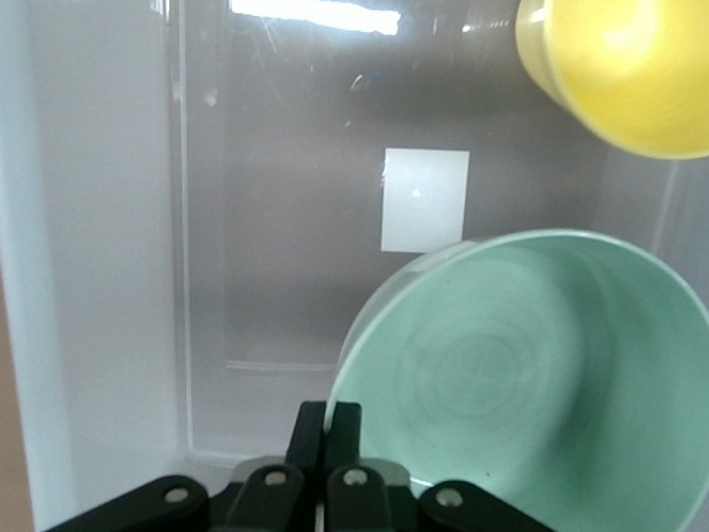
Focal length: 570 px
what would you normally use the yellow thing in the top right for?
it looks like a cup, so it'd normally be used for holding drinks.
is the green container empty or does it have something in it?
the green container is empty.
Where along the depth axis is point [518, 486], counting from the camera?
The camera depth at point [518, 486] is 207 millimetres.
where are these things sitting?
in a clear plastic bin
